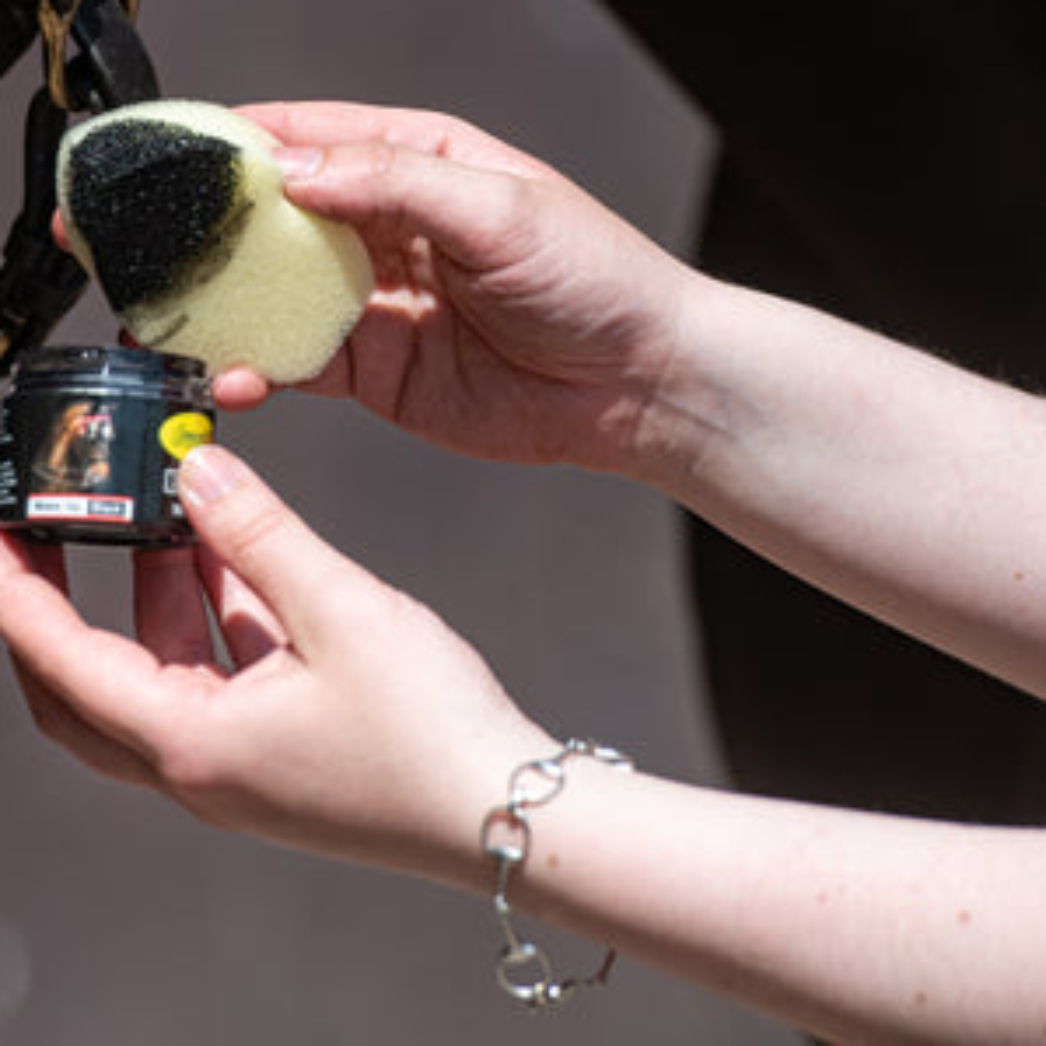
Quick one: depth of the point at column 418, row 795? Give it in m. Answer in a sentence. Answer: From where the picture was taken, the point at column 418, row 795 is about 0.883 m away.
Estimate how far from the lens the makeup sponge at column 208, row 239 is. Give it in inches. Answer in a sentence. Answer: The z-distance from the camera to the makeup sponge at column 208, row 239 is 38.8 in.
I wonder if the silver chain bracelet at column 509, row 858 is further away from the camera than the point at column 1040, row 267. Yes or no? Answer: No.
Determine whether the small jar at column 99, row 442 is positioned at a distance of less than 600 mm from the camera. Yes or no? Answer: No.
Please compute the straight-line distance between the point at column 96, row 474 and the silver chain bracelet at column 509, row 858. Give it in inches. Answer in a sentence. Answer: The 3D distance between the point at column 96, row 474 and the silver chain bracelet at column 509, row 858 comes to 6.0 in.
